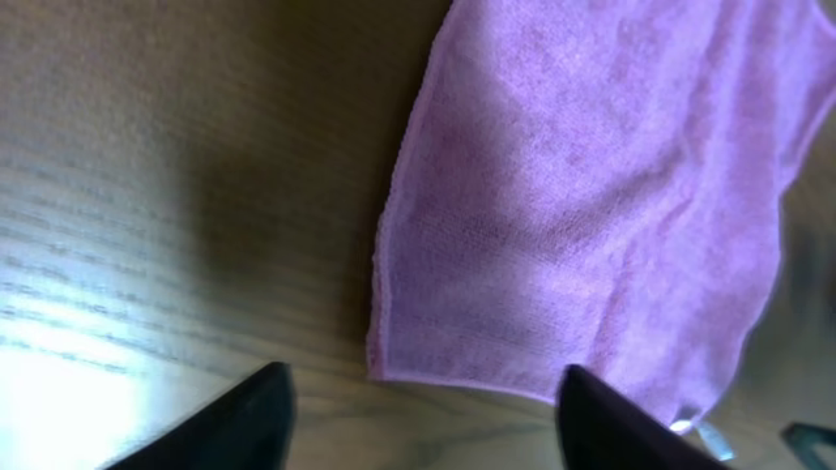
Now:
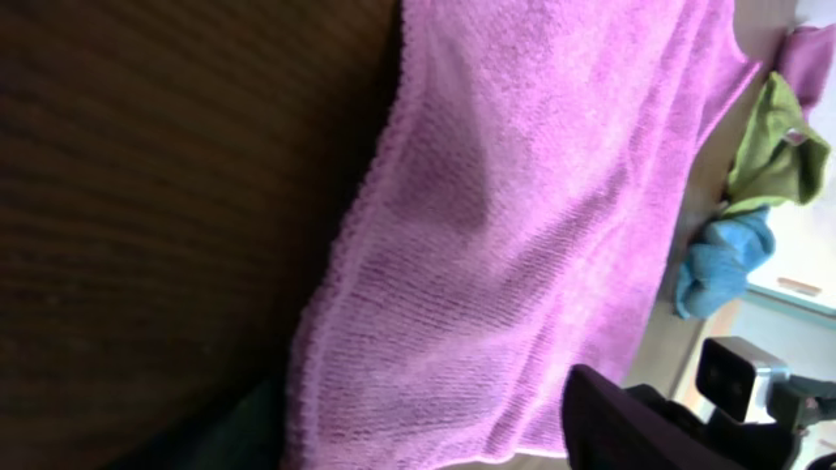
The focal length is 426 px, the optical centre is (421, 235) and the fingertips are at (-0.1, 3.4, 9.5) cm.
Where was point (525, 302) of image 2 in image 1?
[568, 246]
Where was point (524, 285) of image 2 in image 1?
[568, 234]
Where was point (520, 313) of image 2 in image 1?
[564, 255]
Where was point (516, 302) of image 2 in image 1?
[559, 245]
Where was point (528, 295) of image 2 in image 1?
[571, 242]
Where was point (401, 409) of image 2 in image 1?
[466, 317]
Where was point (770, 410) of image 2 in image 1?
out of view
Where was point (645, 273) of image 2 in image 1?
[752, 260]
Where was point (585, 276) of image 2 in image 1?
[660, 249]
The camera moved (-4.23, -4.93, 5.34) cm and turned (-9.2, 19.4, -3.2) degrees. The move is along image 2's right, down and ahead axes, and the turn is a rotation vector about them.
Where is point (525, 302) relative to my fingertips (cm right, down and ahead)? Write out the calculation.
In image 1: (568, 246)
Lens distortion: small
Corrected for the turn = (568, 246) rotated by (9.2, -19.4, 3.2) degrees = (420, 182)
Disparity in y = 182 − 302 = -120 px
Pixels from centre = 182 − 235 = -53 px
Depth = (focal length × move down − pixels from centre × move ahead) ÷ disparity = (426 × (-4.93) − (-53) × 5.34) ÷ (-120) = (-2100.18 − (-283.02)) ÷ (-120) = -1817.16 ÷ (-120) = 15.1 cm
Right of the camera = (x − centre x) × depth ÷ focal length = (525 − 421) × 15.1 ÷ 426 = 3.7 cm
Down from the camera = (y − centre y) × depth ÷ focal length = (302 − 235) × 15.1 ÷ 426 = 2.4 cm
Offset = (right, down, depth) − fingertips = (3.7, 2.4, 15.1) − (-0.1, 3.4, 9.5) = (3.8, -1.0, 5.6) cm
If I closed now, would that point be between the fingertips? no
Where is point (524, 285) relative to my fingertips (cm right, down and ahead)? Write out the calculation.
In image 1: (568, 234)
Lens distortion: small
Corrected for the turn = (568, 234) rotated by (9.2, -19.4, 3.2) degrees = (421, 170)
Disparity in y = 170 − 285 = -115 px
Pixels from centre = 170 − 235 = -65 px
Depth = (focal length × move down − pixels from centre × move ahead) ÷ disparity = (426 × (-4.93) − (-65) × 5.34) ÷ (-115) = (-2100.18 − (-347.1)) ÷ (-115) = -1753.08 ÷ (-115) = 15.2 cm
Right of the camera = (x − centre x) × depth ÷ focal length = (524 − 421) × 15.2 ÷ 426 = 3.7 cm
Down from the camera = (y − centre y) × depth ÷ focal length = (285 − 235) × 15.2 ÷ 426 = 1.8 cm
Offset = (right, down, depth) − fingertips = (3.7, 1.8, 15.2) − (-0.1, 3.4, 9.5) = (3.8, -1.6, 5.7) cm
If I closed now, would that point be between the fingertips? no
